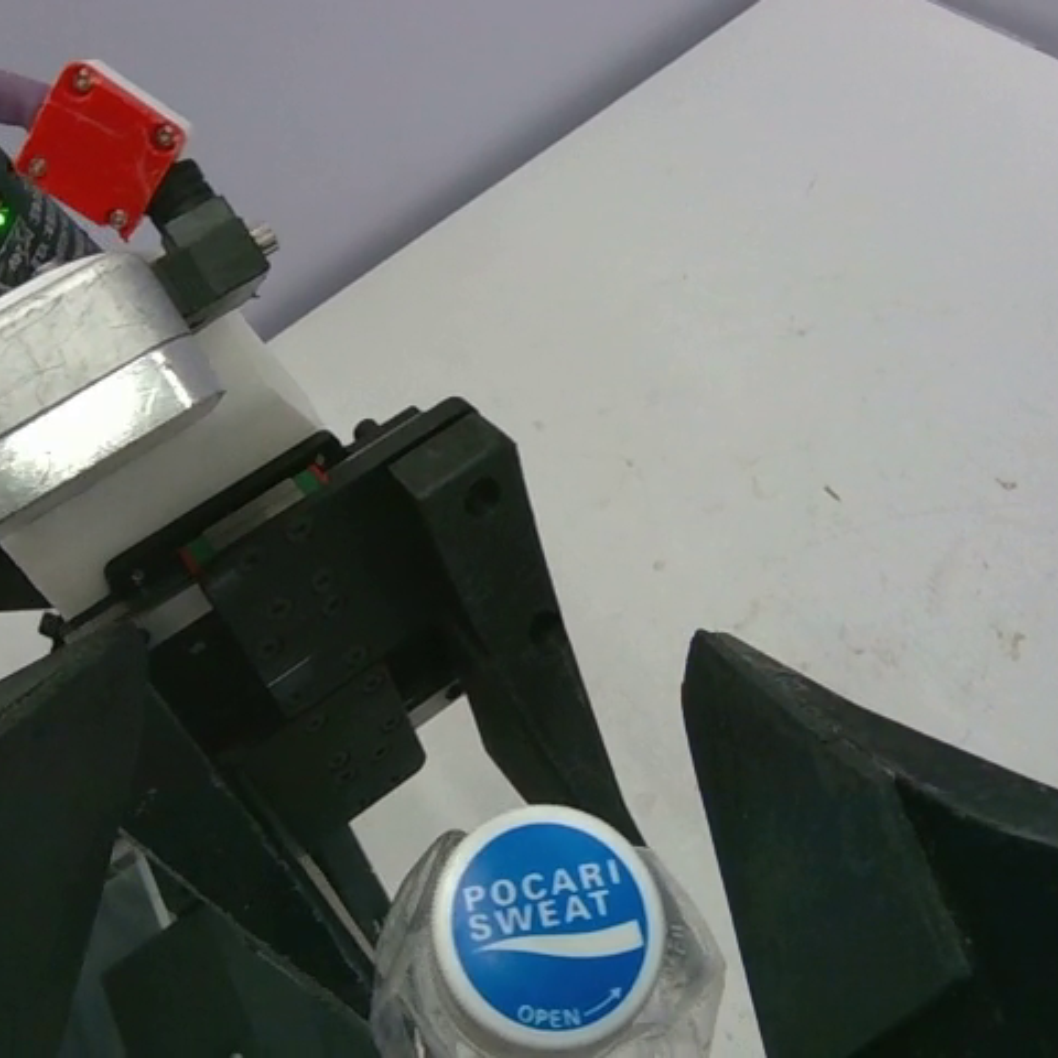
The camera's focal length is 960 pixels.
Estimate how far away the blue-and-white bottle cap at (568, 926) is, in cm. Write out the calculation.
Physical span ≈ 2.8 cm
Endpoints: (433, 926), (664, 926)
Span in pixels = 664 - 433 = 231 px
Distance from the camera = focal length * physical span / span in pixels = 960 * 2.8 / 231 = 11.6 cm
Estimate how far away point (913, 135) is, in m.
0.680
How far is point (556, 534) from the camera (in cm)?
61.2
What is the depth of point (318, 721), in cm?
20.5
